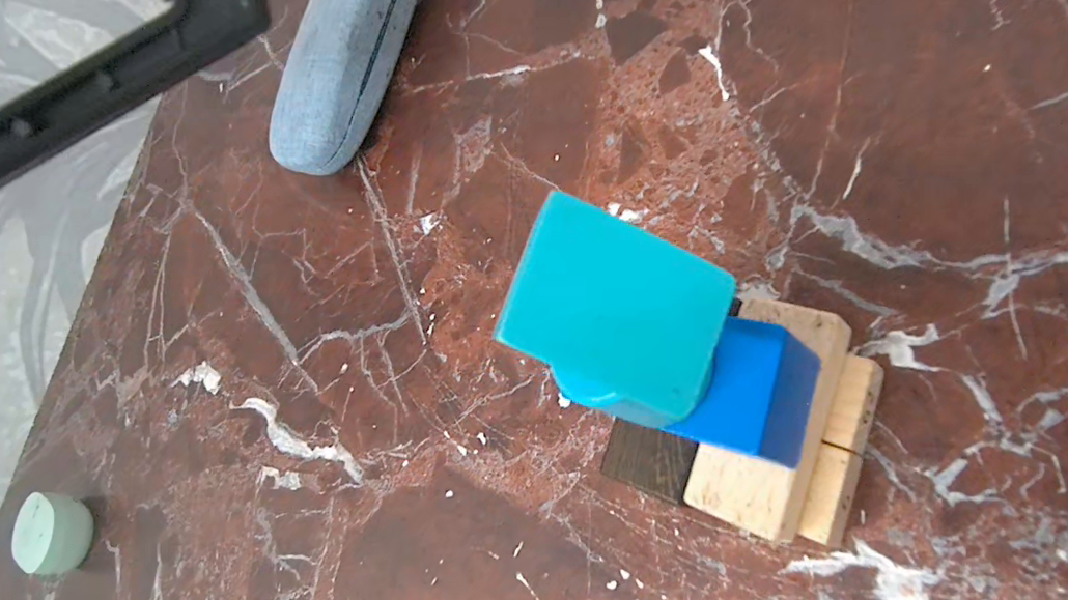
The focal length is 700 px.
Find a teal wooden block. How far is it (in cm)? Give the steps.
Location: (618, 306)
Endpoints: (516, 273), (713, 362)
Size in the image = √((713 - 516)² + (362 - 273)²) = 216 px
True size ≈ 4.2 cm
Depth = focal length · true size / size in the image = 700 · 4.2 / 216 = 13.6 cm
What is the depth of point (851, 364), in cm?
19.9
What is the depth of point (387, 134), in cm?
38.1
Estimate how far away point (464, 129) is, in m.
0.347
